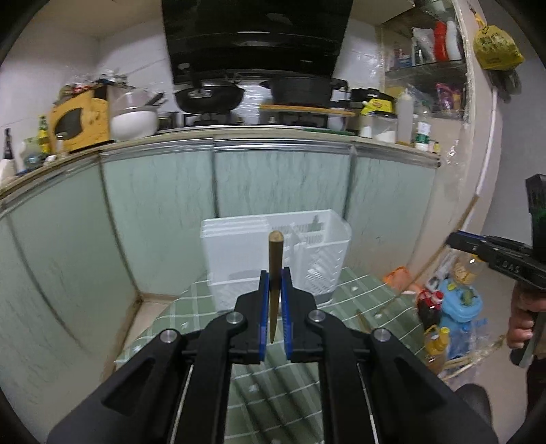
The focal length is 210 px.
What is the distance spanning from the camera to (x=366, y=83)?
3.224 ft

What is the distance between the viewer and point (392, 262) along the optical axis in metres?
0.864

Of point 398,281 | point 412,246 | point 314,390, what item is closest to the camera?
point 314,390

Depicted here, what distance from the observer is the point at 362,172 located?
2.142 ft

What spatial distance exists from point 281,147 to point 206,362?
630 millimetres

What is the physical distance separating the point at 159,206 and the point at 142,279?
0.399 metres

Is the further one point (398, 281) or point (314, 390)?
point (398, 281)

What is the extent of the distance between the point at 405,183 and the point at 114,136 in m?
1.087

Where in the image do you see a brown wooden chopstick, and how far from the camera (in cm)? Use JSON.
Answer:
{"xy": [274, 260], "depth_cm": 10.5}

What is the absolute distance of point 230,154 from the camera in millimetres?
610

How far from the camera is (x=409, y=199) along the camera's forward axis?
28.21 inches

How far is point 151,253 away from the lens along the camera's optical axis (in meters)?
0.742

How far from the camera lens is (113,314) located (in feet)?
2.009

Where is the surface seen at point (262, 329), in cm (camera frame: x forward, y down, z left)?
(7.6, 4.1, 0.4)

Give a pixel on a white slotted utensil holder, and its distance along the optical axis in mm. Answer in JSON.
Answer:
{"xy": [307, 253], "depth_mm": 332}

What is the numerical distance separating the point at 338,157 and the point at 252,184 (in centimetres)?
29.4

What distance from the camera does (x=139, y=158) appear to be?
574 mm

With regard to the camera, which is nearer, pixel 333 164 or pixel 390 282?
pixel 333 164

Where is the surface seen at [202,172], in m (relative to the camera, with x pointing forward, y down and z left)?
(0.624, -0.171, 0.222)
